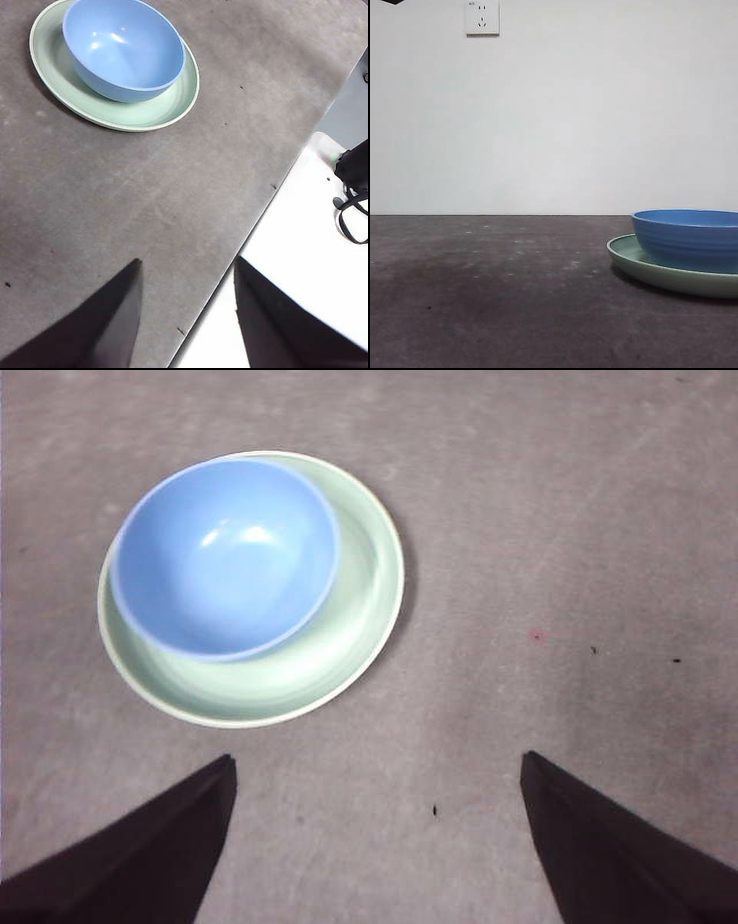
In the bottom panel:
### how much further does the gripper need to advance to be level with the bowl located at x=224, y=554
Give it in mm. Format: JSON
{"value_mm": 268}

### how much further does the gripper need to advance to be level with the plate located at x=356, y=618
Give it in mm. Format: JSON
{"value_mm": 231}

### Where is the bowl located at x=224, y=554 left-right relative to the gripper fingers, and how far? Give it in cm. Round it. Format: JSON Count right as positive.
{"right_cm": -11}

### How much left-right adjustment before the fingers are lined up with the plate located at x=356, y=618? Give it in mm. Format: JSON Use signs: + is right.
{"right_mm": -15}

